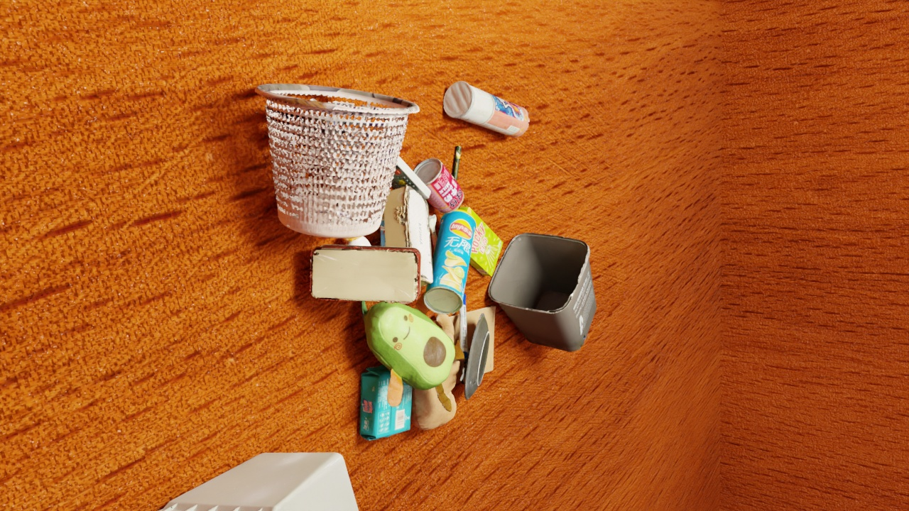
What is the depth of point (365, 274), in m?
0.973
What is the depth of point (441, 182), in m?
1.192
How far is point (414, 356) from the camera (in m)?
1.097
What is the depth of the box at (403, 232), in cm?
112.2
